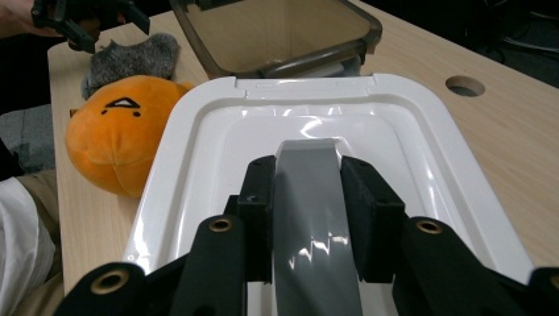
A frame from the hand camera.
**Need depth of the spot at pixel (496, 244) from the camera.**
101 mm

**How far do you reckon the spot at pixel (496, 244) is from the spot at pixel (253, 28)?**
400 mm

**What's the depth to the spot at pixel (253, 28)?**
415 mm

**Is the spot at pixel (166, 228) at less than 80 mm from the camera?**
no

